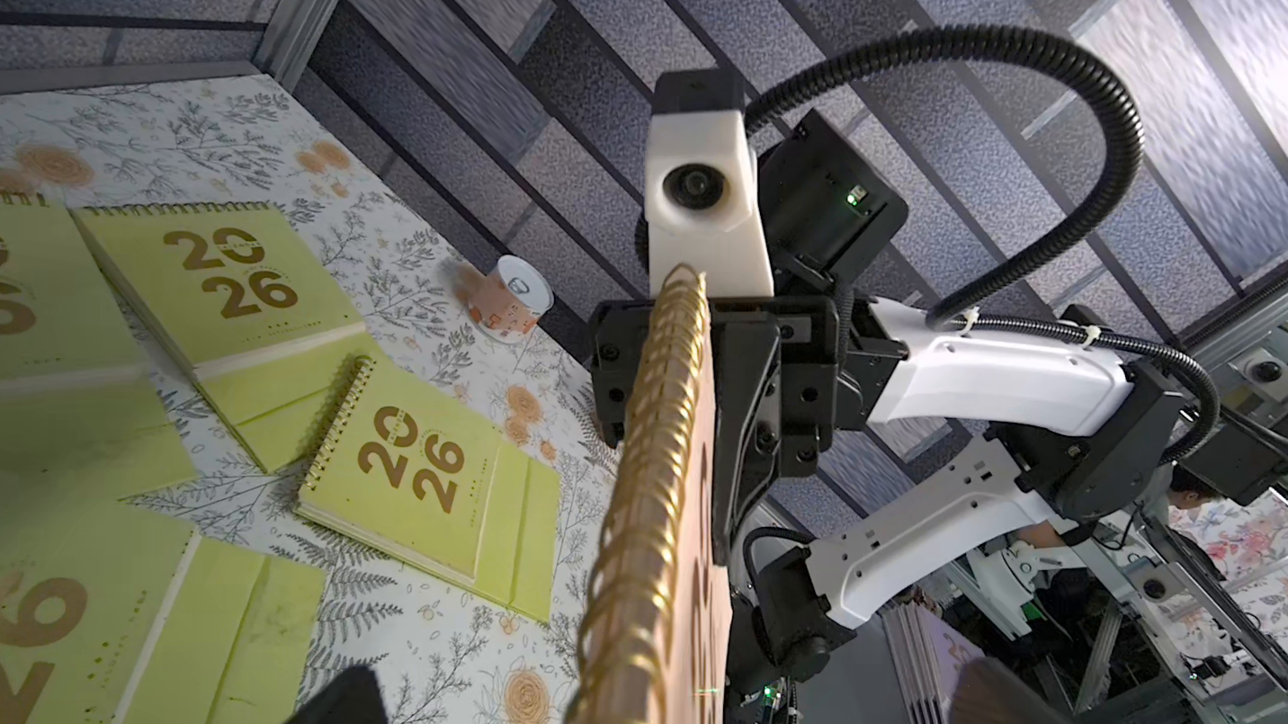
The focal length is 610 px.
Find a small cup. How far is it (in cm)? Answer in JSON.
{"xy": [511, 296], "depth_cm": 65.3}
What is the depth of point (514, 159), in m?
0.762
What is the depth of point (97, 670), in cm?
28.8
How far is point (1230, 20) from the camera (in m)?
0.607
